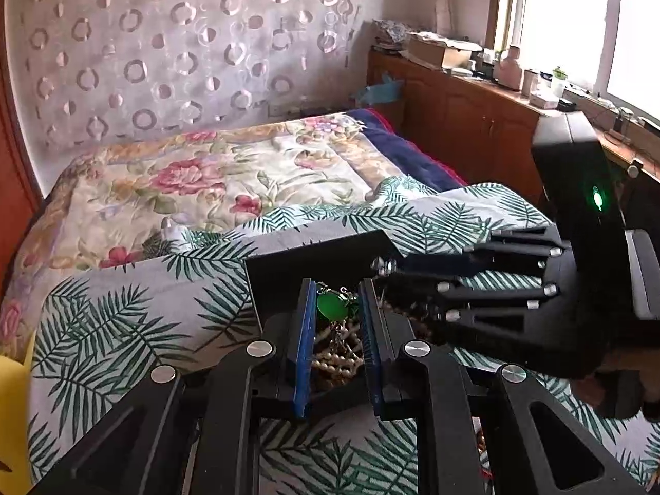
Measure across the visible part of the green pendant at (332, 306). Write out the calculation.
Actual size ≈ 1.3 cm
Edges: (327, 291), (337, 321)
Size in pixels = √((337 - 327)² + (321 - 291)²) = 32 px
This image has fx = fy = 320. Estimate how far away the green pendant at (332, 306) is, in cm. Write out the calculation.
Depth = focal length · actual size / size in pixels = 320 · 1.3 / 32 = 13.0 cm
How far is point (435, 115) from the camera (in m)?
1.707
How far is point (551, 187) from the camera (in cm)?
9.5
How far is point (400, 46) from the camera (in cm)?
188.3
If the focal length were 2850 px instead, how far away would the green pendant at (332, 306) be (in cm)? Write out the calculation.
Depth = focal length · actual size / size in pixels = 2850 · 1.3 / 32 = 115.8 cm
